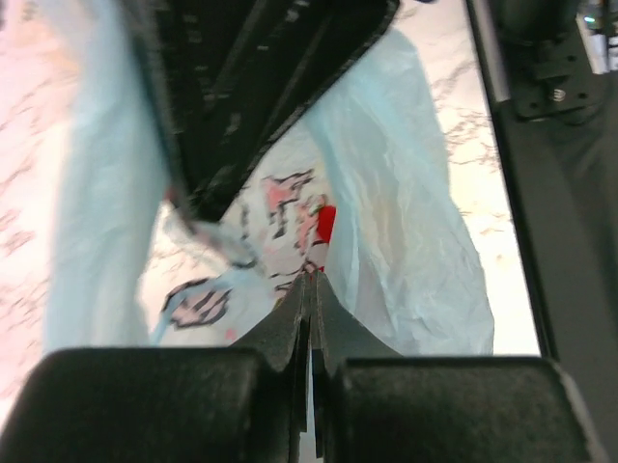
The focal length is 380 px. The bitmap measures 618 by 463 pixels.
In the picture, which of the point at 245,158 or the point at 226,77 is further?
the point at 245,158

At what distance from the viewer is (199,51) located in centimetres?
8.1

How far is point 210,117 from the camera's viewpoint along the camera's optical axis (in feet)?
0.308

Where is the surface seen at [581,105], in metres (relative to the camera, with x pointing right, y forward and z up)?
(0.241, 0.337, 0.115)

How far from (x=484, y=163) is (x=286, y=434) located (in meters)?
0.354

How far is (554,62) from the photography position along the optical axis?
1.147 feet

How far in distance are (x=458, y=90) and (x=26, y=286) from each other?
22.09 inches

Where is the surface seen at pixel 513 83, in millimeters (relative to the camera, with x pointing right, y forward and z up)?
(191, 360, 143)

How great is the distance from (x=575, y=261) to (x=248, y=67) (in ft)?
1.087

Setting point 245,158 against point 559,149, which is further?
point 559,149

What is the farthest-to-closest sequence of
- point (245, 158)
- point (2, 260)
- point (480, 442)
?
point (2, 260)
point (245, 158)
point (480, 442)

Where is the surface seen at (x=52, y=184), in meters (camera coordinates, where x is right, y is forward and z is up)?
(-0.352, 0.503, 0.065)

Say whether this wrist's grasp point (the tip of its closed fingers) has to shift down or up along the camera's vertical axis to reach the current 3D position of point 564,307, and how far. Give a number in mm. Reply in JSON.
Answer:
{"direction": "down", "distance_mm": 43}

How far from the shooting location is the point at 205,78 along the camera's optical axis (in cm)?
8.6

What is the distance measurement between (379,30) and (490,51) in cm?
34.4

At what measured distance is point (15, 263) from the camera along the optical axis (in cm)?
48.8

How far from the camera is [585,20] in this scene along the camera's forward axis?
1.189ft

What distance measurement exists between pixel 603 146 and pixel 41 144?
67.1cm

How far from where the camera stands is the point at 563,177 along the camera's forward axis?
1.091 ft

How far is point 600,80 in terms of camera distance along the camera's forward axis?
0.340 metres

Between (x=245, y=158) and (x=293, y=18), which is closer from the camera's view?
(x=293, y=18)

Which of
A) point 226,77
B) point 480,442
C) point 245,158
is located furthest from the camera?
point 245,158

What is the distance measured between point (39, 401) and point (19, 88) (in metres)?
0.722

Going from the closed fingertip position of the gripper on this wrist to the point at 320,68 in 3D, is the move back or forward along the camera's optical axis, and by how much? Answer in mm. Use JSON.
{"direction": "back", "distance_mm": 46}

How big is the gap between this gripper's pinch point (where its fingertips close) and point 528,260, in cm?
25.9

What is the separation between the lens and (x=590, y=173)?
327 mm

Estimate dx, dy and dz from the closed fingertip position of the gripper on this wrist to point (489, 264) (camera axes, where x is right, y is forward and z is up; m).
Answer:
(0.157, 0.187, -0.010)
